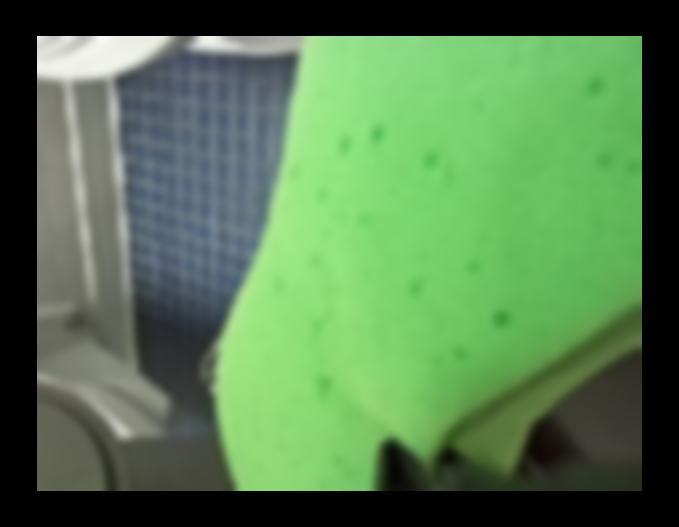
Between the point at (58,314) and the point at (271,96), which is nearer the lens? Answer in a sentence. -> It's the point at (271,96).
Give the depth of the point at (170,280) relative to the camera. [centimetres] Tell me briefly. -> About 112.7 centimetres from the camera.
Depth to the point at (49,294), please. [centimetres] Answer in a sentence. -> The camera is 103.4 centimetres from the point at (49,294).
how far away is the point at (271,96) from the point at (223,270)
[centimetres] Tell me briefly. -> About 42.4 centimetres apart.
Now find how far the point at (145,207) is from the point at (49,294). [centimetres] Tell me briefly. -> 31.3 centimetres
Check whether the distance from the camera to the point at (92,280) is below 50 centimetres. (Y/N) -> N
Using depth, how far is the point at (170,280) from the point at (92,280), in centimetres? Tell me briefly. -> Straight line: 20.9 centimetres.
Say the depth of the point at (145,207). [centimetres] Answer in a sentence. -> It's about 109.1 centimetres away.
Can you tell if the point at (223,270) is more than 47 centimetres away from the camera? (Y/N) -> Y
